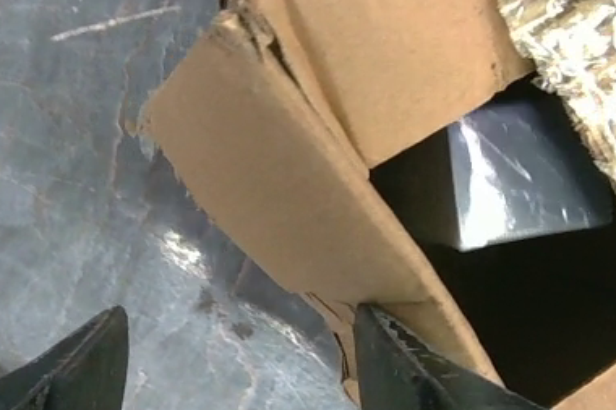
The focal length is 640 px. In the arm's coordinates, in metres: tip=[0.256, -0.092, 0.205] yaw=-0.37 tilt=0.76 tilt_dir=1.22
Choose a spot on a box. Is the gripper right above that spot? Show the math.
Box: pixel (315, 76)
Spot straight below the gripper: (250, 232)
Gap right in the picture ≈ 0.016 m
Gap up in the picture ≈ 0.053 m
Picture right, in the arm's axes = (cos(yaw), sin(yaw)) = (cos(-0.37), sin(-0.37)) = (0.932, -0.362)
Picture up, in the arm's axes = (-sin(yaw), cos(yaw)) = (0.362, 0.932)
Move = gap right * picture right + gap up * picture up = 0.016 * (0.932, -0.362) + 0.053 * (0.362, 0.932) = (0.034, 0.044) m
Goal = tip + move = (0.256, -0.092) + (0.034, 0.044) = (0.290, -0.048) m
Length of the move = sqrt(0.034^2 + 0.044^2) = 0.056 m
Lined up (within 0.02 m)? 0.056 >= 0.02, so no
